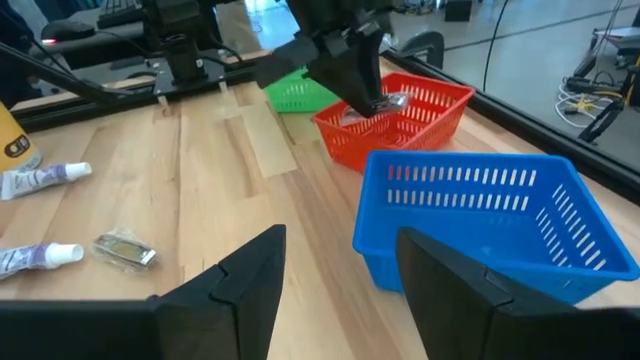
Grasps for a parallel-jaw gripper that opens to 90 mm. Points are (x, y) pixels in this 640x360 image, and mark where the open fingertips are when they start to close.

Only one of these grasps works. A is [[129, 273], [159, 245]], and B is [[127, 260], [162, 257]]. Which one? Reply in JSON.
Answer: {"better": "A", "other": "finger_hits_object"}

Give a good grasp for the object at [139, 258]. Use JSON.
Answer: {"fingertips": [[113, 276], [162, 238]]}

